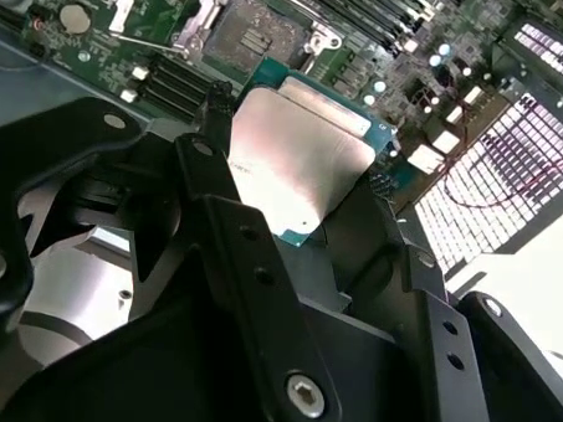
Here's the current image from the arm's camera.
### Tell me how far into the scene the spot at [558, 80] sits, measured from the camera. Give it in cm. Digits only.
28.2

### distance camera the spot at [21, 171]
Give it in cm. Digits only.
7.9

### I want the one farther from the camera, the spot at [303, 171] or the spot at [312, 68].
spot at [312, 68]

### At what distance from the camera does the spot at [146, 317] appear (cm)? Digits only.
7.3

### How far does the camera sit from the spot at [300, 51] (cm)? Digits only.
34.3

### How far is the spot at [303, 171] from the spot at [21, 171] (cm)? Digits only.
8.6

